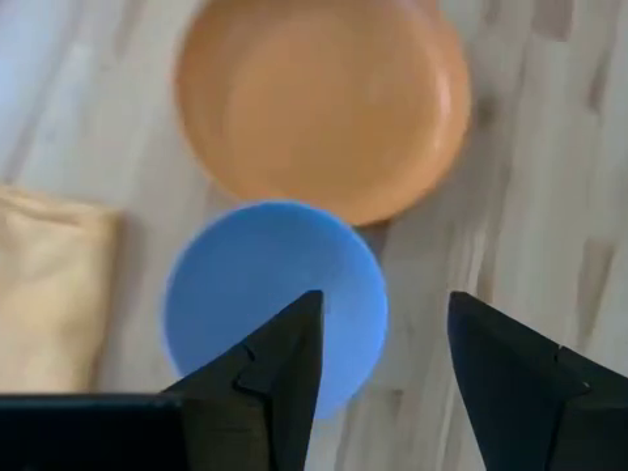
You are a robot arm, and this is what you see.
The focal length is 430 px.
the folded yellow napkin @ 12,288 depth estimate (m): 0.339
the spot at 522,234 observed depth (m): 0.374
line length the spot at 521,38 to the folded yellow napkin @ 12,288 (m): 0.500
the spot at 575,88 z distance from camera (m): 0.400
